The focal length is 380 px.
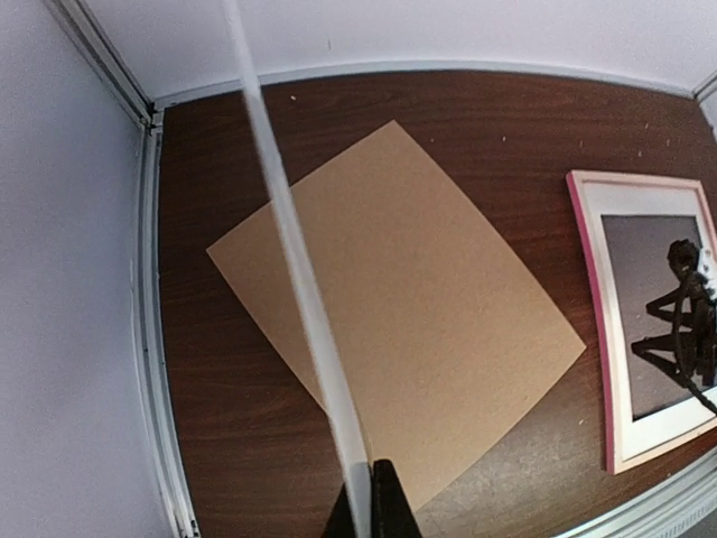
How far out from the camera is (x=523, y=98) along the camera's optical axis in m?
0.519

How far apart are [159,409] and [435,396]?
33.3 cm

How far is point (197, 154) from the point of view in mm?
464

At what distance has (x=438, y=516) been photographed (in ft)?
1.278

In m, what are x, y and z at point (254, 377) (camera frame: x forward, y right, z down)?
(0.411, -0.130, 0.111)

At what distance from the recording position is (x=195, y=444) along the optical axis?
39.0 centimetres

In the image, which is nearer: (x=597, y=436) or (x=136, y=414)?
(x=136, y=414)

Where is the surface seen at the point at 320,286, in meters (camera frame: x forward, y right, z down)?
(0.437, -0.055, 0.007)

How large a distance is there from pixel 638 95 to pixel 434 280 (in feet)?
1.946

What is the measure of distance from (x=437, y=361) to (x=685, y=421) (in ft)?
1.428

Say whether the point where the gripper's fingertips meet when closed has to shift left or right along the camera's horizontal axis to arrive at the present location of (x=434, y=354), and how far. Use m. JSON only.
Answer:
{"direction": "right", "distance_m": 0.076}

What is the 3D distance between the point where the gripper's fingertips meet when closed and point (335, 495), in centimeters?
35.7

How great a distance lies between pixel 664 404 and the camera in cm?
42.6

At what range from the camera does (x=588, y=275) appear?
46.3 centimetres

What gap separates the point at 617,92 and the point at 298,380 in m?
0.738

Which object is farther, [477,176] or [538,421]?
[477,176]

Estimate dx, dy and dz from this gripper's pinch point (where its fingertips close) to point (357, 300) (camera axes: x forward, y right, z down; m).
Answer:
(0.343, -0.013, -0.029)

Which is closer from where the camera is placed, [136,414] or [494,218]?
[136,414]

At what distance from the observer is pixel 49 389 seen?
9.79 inches

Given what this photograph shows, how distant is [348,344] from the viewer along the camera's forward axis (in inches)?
16.72

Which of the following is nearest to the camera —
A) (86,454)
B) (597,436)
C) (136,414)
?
(86,454)

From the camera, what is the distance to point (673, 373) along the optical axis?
0.292 metres

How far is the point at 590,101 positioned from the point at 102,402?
83.6 cm

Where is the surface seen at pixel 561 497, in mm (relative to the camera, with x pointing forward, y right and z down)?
(400, 258, 288)

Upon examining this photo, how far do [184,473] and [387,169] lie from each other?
461 mm

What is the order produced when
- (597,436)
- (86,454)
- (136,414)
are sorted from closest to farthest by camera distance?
(86,454)
(136,414)
(597,436)

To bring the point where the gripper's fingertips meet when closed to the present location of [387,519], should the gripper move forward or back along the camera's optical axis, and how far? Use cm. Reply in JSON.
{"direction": "back", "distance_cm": 2.8}
